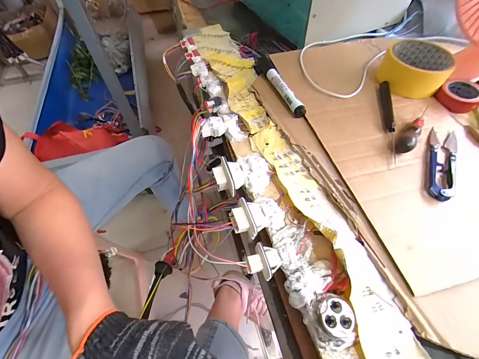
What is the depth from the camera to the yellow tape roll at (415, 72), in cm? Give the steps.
Edge pixels: (377, 69), (454, 69)
Actual span parallel to the image plane ~ 11.4 cm
Span in pixels = 454 - 377 = 77 px
Focal length ~ 240 px
Distance = focal length * actual span / span in pixels = 240 * 11.4 / 77 = 35.5 cm
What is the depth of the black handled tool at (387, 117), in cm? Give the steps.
Edge pixels: (382, 82), (395, 165)
Actual span parallel to the image plane ~ 11.3 cm
Span in pixels = sqrt((395 - 382)**2 + (165 - 82)**2) = 84 px
Distance = focal length * actual span / span in pixels = 240 * 11.3 / 84 = 32.3 cm
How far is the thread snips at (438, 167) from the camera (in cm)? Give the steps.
Edge pixels: (448, 132), (446, 201)
Actual span parallel to the image plane ~ 8.0 cm
Span in pixels = sqrt((448 - 446)**2 + (201 - 132)**2) = 69 px
Distance = focal length * actual span / span in pixels = 240 * 8.0 / 69 = 27.8 cm
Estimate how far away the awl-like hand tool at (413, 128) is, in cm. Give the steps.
Edge pixels: (426, 106), (407, 152)
Actual span parallel to the image plane ~ 6.1 cm
Span in pixels = sqrt((426 - 407)**2 + (152 - 106)**2) = 50 px
Distance = focal length * actual span / span in pixels = 240 * 6.1 / 50 = 29.3 cm
